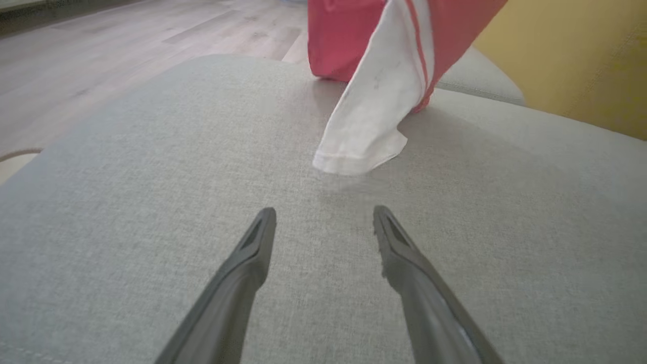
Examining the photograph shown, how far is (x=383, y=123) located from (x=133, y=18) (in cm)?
234.1

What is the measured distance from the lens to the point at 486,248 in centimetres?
18.7

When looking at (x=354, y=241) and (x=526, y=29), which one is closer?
(x=354, y=241)

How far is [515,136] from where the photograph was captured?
307mm

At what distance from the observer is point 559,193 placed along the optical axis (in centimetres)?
23.8

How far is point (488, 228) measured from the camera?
200 mm

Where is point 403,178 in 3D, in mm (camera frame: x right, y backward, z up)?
(72, -224, 14)

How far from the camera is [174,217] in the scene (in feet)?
0.571

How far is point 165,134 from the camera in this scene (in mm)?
231

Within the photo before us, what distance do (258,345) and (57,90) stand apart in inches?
53.49

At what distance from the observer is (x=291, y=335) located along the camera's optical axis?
5.56 inches

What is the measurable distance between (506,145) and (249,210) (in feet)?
0.975

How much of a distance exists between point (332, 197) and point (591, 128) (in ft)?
1.617

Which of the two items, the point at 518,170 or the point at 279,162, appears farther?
the point at 518,170

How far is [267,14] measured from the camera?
2302mm

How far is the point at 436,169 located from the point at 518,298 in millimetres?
122

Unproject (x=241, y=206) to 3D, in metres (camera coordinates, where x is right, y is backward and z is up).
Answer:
(-0.062, -0.186, -0.010)

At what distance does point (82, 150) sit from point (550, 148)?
0.506 m

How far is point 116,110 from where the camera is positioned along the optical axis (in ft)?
0.857

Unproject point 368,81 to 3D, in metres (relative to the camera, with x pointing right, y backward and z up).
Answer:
(0.033, -0.181, 0.083)

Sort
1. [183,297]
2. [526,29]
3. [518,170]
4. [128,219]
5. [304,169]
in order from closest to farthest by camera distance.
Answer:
[183,297]
[128,219]
[304,169]
[518,170]
[526,29]

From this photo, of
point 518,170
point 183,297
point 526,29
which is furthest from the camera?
point 526,29

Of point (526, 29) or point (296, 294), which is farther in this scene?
point (526, 29)
